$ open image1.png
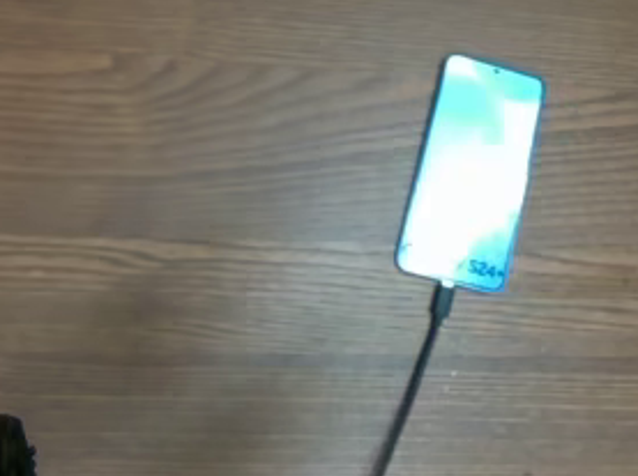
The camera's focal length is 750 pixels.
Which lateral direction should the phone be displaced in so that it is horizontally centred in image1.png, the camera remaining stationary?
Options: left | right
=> left
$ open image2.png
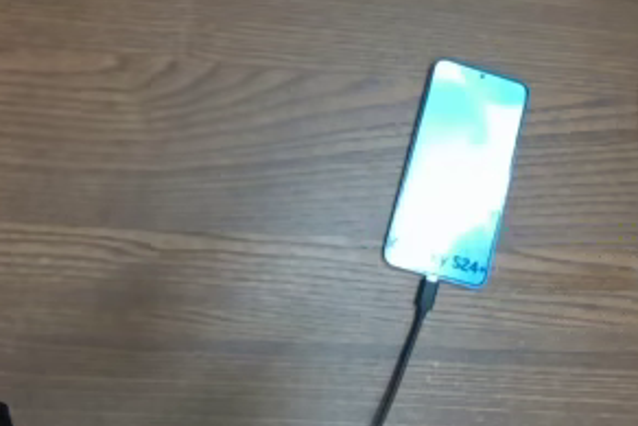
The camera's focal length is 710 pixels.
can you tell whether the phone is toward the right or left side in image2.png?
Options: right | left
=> right
